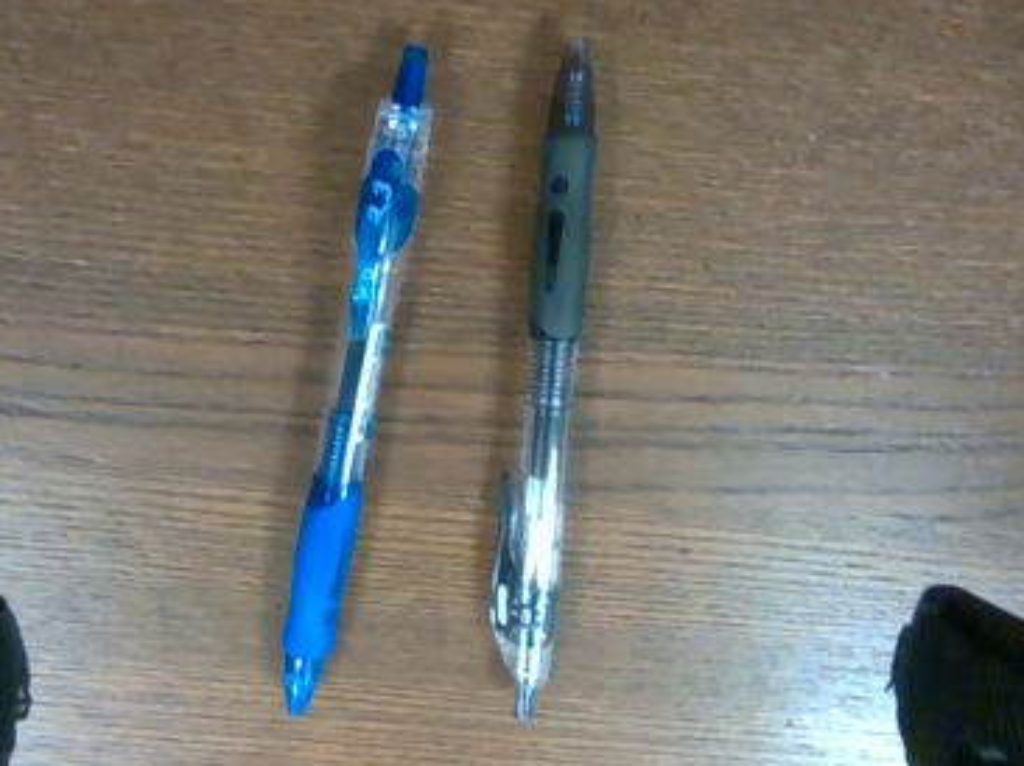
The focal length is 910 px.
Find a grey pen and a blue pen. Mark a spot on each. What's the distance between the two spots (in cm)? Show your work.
Grey pen: at (535, 487), depth ≈ 19.1 cm
Blue pen: at (387, 216), depth ≈ 17.1 cm
Gap across the image ≈ 6.2 cm
Depth gap = 19.1 − 17.1 = 2.0 cm
Distance = √(gap across the image² + depth gap²) = √(6.2² + 2.0²) = 6.5 cm
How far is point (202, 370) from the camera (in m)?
0.190
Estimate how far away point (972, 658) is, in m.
0.081
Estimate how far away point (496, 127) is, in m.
0.182
